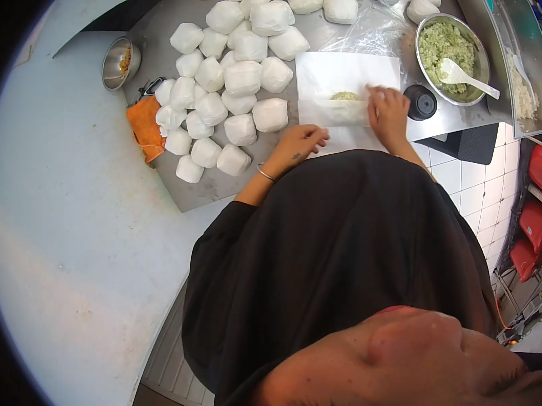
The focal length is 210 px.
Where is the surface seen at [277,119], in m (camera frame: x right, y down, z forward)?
(0.010, -0.186, 0.438)

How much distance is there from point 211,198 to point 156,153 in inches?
9.50

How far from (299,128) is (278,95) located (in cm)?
13.4

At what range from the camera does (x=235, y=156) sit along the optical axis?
510mm

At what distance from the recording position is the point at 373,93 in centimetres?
34.9

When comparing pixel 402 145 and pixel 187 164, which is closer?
pixel 402 145

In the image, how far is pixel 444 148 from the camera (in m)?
0.75

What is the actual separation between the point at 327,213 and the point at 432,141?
998 millimetres

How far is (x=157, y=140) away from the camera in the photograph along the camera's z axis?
533 millimetres

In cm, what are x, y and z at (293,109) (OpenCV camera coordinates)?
(5.0, -22.7, 46.4)

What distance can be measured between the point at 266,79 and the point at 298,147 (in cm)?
18.2

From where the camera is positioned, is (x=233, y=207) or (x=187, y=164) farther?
(x=187, y=164)

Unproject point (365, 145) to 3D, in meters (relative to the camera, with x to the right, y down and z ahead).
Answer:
(0.231, -0.145, 0.465)

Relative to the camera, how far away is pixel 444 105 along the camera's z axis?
1.170ft

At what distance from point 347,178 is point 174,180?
0.60 meters

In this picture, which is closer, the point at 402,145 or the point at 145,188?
the point at 402,145

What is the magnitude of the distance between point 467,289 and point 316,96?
463 mm

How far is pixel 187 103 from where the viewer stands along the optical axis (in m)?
0.43

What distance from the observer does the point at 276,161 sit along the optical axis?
1.230 feet

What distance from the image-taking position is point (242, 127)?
470 millimetres

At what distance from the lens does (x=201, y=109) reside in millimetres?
432
